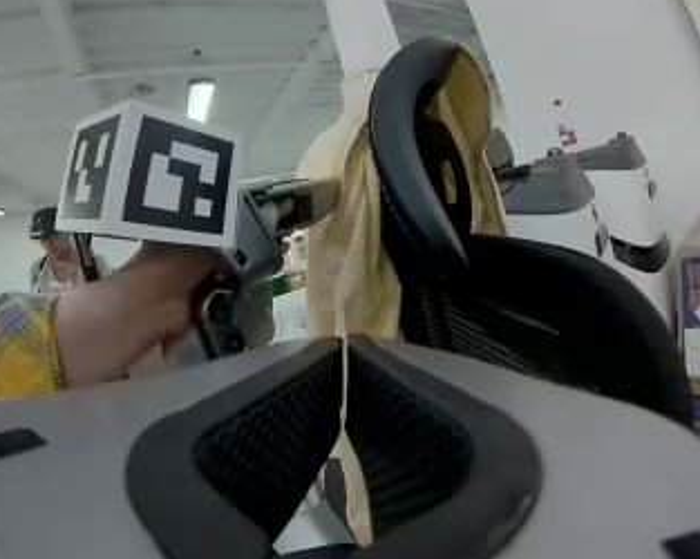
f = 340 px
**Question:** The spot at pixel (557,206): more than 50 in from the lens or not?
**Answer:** no

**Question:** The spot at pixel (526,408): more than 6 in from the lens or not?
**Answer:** no

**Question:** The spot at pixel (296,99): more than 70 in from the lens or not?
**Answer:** yes

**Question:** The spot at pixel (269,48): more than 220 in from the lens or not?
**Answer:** no

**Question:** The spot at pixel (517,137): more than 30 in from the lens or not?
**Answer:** yes

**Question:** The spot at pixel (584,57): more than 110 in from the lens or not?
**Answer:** no

